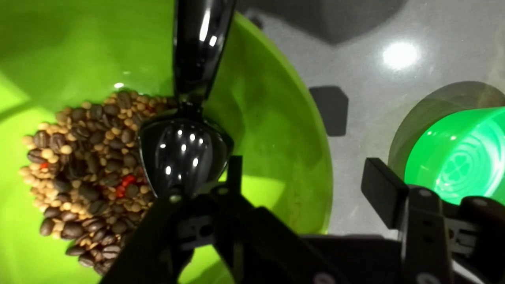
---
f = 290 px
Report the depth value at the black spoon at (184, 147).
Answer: 0.152 meters.
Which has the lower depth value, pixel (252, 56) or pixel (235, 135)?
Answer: Pixel (252, 56).
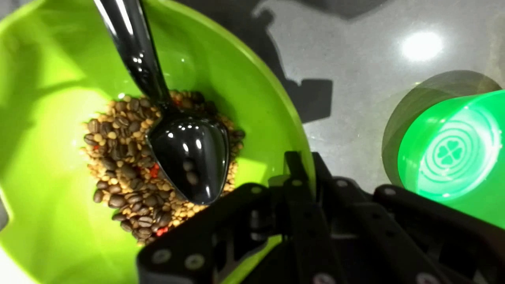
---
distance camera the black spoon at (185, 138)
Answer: 0.170 meters.
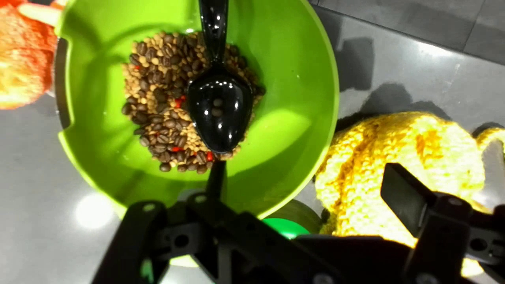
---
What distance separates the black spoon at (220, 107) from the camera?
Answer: 0.235 meters.
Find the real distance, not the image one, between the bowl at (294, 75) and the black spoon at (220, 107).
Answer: 0.065 meters.
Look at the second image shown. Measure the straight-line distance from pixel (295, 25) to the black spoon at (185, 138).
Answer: 0.124 meters.
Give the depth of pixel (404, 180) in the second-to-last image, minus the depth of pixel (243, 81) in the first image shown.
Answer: 0.086 meters.
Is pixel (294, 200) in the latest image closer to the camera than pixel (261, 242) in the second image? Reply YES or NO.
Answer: NO.
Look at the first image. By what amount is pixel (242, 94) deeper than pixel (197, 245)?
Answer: 0.051 meters.
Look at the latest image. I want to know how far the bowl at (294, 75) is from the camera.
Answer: 0.234 meters.
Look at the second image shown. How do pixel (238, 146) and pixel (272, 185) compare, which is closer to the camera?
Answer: Pixel (272, 185).
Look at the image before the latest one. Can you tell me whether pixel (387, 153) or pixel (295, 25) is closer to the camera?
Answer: Pixel (295, 25).
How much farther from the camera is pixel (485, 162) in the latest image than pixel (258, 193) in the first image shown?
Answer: 0.092 meters.
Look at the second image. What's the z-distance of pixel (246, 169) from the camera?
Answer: 0.215 meters.
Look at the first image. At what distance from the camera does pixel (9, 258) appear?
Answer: 0.161 meters.
